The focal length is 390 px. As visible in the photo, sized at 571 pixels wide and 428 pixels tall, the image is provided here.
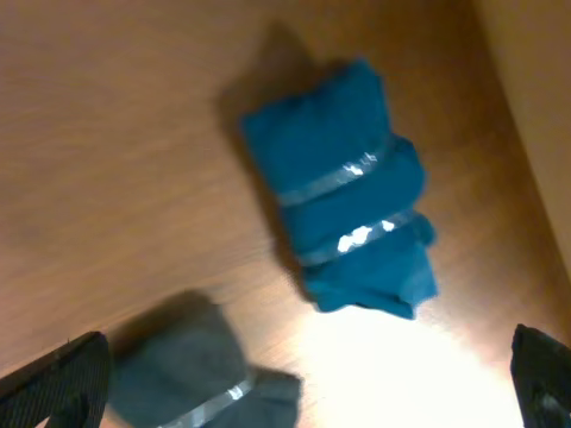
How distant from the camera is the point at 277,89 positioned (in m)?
0.365

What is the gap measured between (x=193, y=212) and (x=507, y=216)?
356mm

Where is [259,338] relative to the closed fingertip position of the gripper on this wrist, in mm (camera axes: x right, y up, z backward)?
(-26, -84, -273)

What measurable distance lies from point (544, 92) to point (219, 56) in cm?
34.0

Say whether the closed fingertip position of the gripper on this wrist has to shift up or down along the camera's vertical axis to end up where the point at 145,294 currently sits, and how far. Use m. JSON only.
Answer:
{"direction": "down", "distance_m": 0.035}

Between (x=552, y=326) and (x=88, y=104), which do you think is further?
(x=552, y=326)

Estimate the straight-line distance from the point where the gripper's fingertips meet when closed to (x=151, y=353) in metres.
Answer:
0.261

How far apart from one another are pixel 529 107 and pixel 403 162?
0.206 metres

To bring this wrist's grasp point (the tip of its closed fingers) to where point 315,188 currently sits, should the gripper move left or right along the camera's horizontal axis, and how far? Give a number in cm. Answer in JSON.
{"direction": "right", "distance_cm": 2.3}

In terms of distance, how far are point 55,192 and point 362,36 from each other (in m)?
0.319

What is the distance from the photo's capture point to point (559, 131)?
0.406 m

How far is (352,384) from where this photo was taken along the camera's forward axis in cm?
39.7

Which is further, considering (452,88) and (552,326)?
(552,326)

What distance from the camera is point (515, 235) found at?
0.448m

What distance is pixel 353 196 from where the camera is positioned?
0.325 m

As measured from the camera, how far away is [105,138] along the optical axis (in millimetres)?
326

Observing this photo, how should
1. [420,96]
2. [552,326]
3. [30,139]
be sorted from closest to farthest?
1. [30,139]
2. [420,96]
3. [552,326]

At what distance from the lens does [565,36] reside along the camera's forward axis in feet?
1.182

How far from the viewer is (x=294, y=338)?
377mm

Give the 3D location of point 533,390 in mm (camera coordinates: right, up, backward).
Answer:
(55, -39, -83)

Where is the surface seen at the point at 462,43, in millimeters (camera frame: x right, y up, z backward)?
(196, 189, -420)

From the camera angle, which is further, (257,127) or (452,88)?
(452,88)

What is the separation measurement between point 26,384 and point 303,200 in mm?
267

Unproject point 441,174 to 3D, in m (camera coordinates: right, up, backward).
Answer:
(0.171, 0.044, -0.416)

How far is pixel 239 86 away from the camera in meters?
0.355

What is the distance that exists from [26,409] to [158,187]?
284 millimetres

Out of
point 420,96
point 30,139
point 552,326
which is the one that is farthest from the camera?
point 552,326
